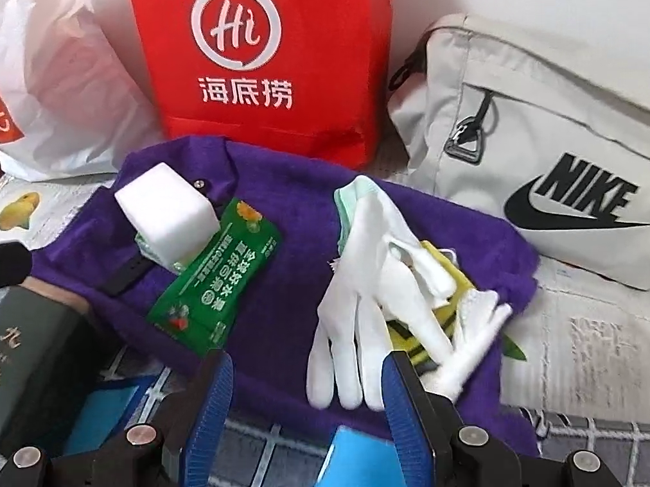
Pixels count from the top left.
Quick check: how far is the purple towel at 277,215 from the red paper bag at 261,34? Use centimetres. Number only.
16.0
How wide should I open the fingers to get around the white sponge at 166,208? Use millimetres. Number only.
51
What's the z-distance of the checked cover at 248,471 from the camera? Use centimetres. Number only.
21.5
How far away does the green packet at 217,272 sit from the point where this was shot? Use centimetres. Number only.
28.5
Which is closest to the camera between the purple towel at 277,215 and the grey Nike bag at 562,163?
grey Nike bag
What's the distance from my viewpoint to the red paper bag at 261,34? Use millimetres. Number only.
289
